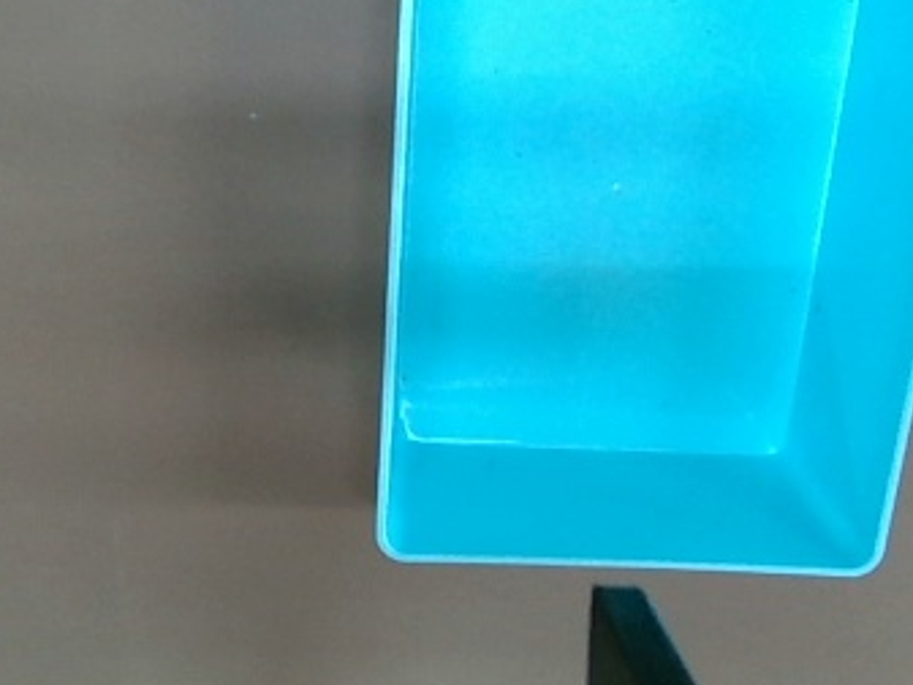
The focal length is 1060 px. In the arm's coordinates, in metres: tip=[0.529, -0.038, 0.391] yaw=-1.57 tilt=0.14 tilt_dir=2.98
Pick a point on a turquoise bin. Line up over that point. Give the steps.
Turquoise bin: at (688, 77)
Where the gripper would land: (347, 154)
Gap right in the image ≈ 0.173 m
Gap up in the image ≈ 0.038 m
Image right, in the arm's axes = (cos(yaw), sin(yaw)) = (cos(-1.57), sin(-1.57)) = (0.001, -1.000)
Image up, in the arm's axes = (-sin(yaw), cos(yaw)) = (1.000, 0.001)
Move = gap right × image right + gap up × image up = 0.173 × (0.001, -1.000) + 0.038 × (1.000, 0.001) = (0.038, -0.173) m
Target = tip + move = (0.529, -0.038) + (0.038, -0.173) = (0.567, -0.211) m
Distance to move = √(0.038² + (-0.173)²) = 0.177 m
Lined up already (within 0.02 m)? 0.177 ≥ 0.02, so no
